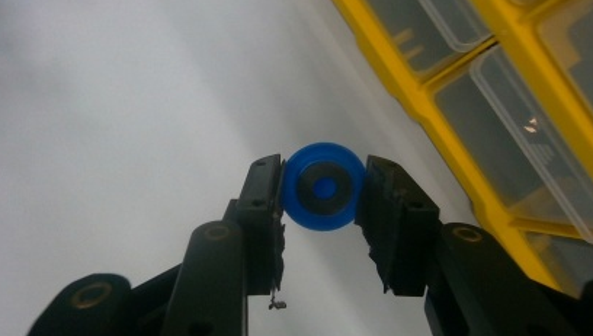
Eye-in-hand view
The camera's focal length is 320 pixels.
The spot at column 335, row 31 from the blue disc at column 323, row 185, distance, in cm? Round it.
~21 cm
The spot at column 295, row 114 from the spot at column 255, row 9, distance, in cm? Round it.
~9 cm
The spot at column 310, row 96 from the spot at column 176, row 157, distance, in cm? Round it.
~12 cm
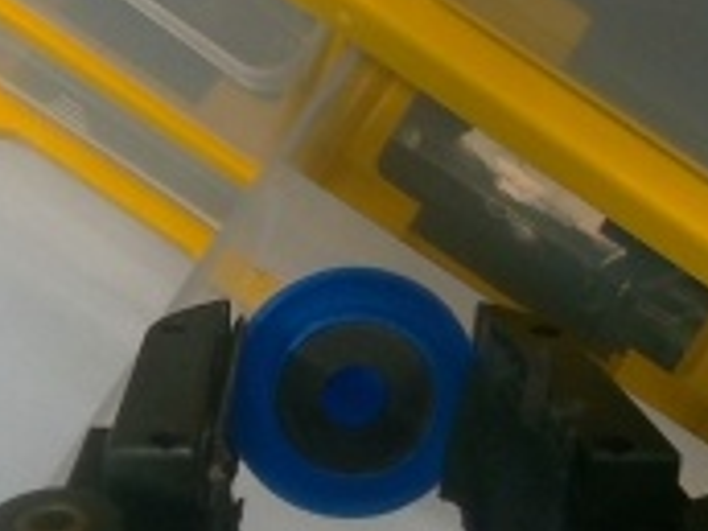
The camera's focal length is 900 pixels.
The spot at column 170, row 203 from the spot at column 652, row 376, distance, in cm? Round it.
~17 cm
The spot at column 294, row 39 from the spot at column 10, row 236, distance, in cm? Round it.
~22 cm
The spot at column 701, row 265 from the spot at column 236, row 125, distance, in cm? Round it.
~11 cm
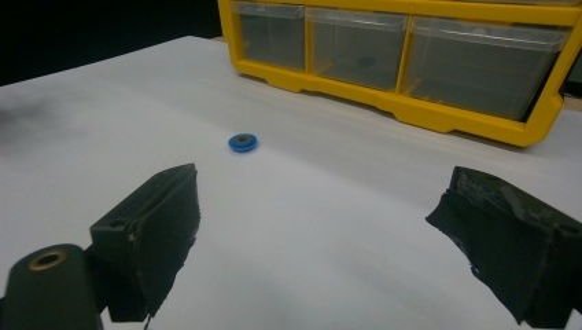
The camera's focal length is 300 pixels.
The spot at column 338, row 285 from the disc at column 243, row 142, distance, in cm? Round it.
~17 cm
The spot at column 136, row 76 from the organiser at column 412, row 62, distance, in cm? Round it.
~42 cm
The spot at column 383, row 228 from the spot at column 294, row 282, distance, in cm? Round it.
~8 cm
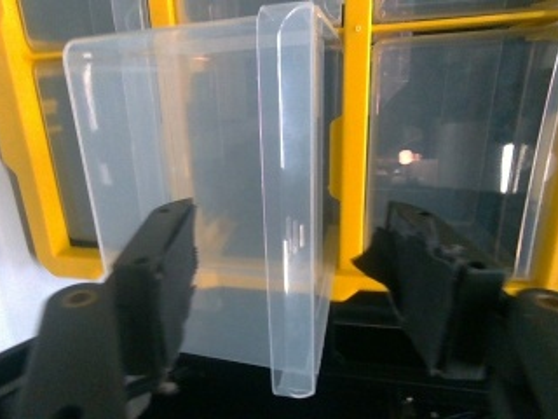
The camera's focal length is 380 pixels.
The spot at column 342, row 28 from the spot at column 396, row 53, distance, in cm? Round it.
~3 cm
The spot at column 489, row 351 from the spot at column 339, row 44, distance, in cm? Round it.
~15 cm
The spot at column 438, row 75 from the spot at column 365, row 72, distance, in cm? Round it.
~4 cm
